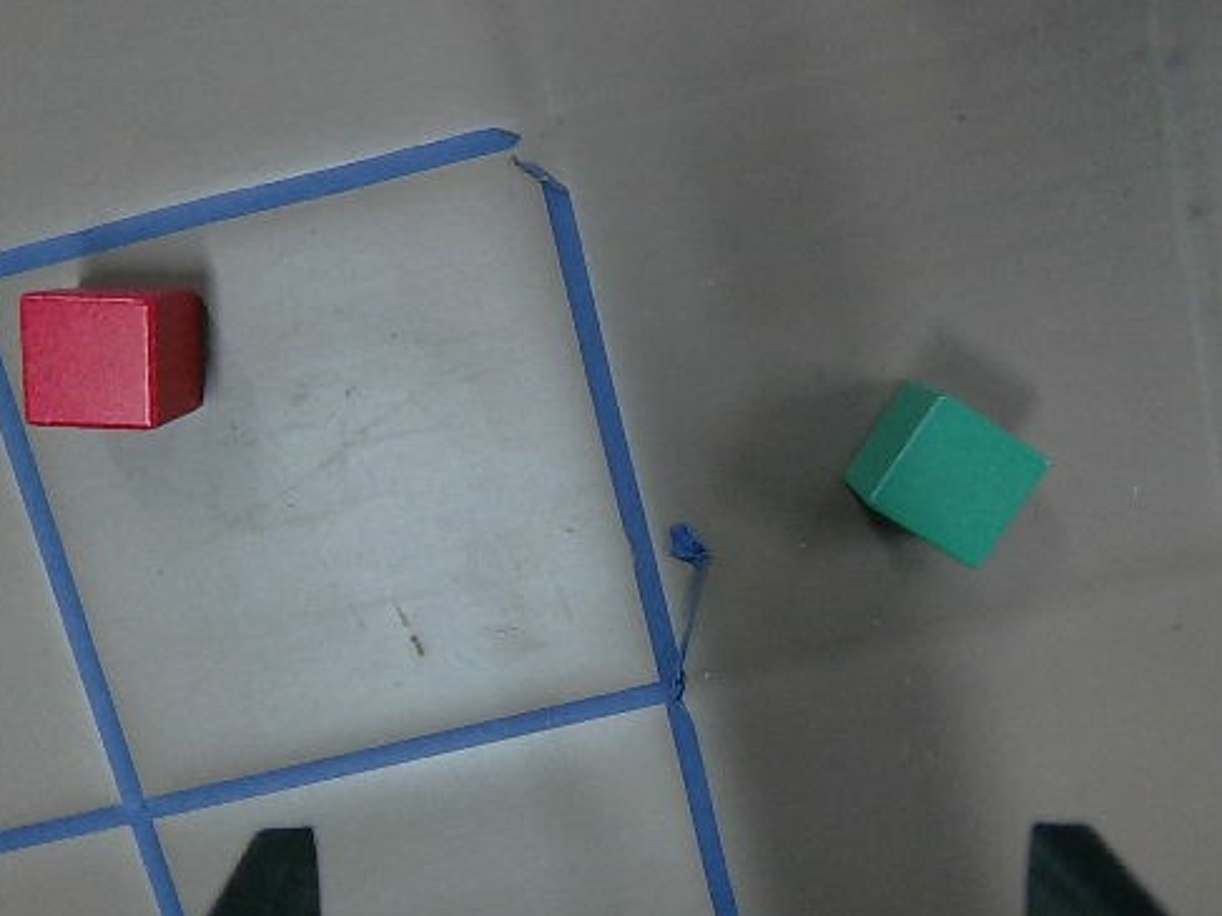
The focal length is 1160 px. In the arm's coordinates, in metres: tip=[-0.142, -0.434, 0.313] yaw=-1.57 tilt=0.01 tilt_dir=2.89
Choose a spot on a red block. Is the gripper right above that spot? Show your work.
Red block: at (114, 357)
Going straight down, the gripper lands at: (630, 472)
Gap right in the picture ≈ -0.188 m
Gap up in the picture ≈ 0.053 m
Picture right, in the arm's axes = (cos(yaw), sin(yaw)) = (cos(-1.57), sin(-1.57)) = (0.001, -1.000)
Picture up, in the arm's axes = (-sin(yaw), cos(yaw)) = (1.000, 0.001)
Move = gap right × picture right + gap up × picture up = -0.188 × (0.001, -1.000) + 0.053 × (1.000, 0.001) = (0.053, 0.188) m
Goal = tip + move = (-0.142, -0.434) + (0.053, 0.188) = (-0.089, -0.246) m
Distance to move = √(0.053² + 0.188²) = 0.195 m
Lined up (within 0.02 m)? 0.195 ≥ 0.02, so no
